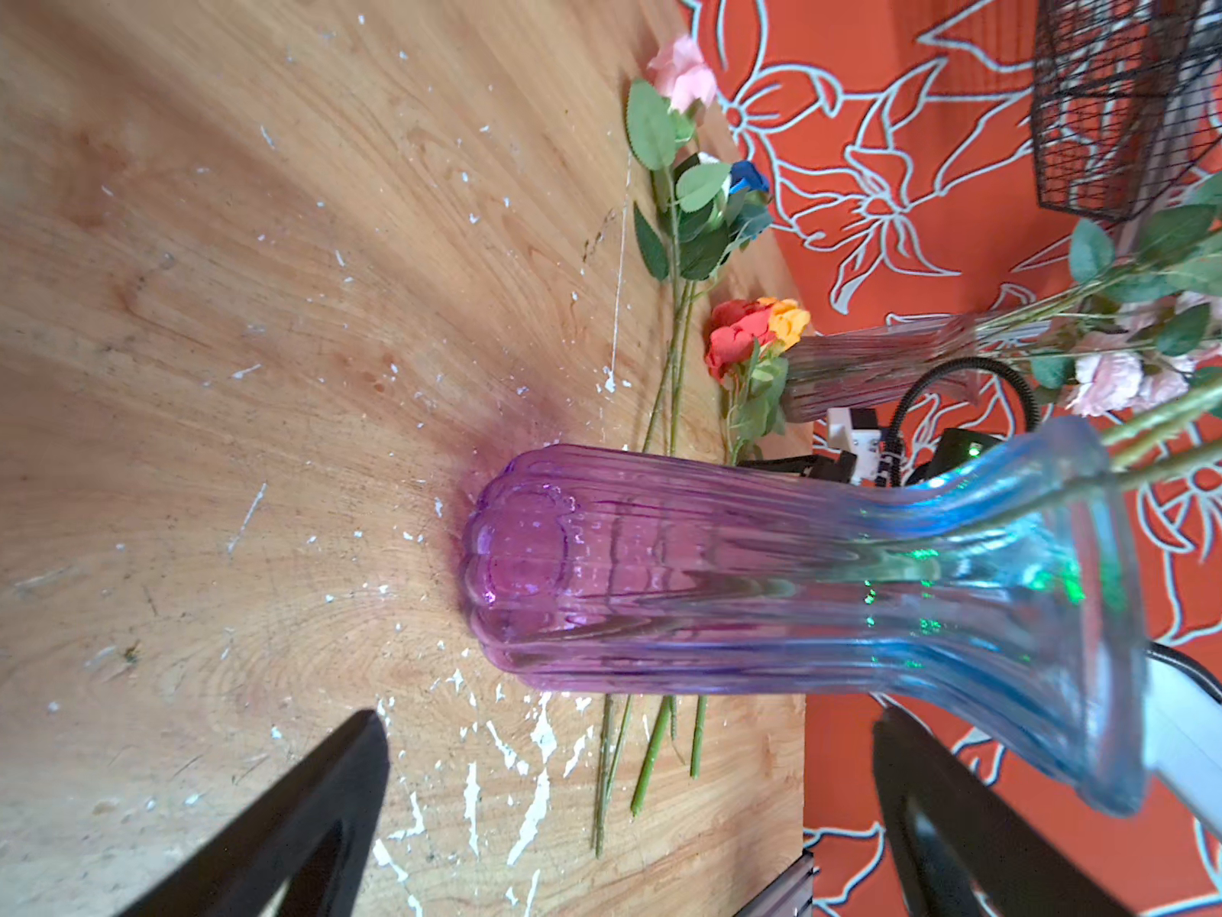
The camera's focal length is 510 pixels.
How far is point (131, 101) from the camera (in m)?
0.145
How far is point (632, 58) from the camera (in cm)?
39.0
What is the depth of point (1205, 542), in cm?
61.0
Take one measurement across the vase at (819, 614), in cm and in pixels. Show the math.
Actual size ≈ 20.8 cm
Endpoints: (469, 612), (1141, 616)
Size in pixels = √((1141 − 469)² + (616 − 612)²) = 672 px
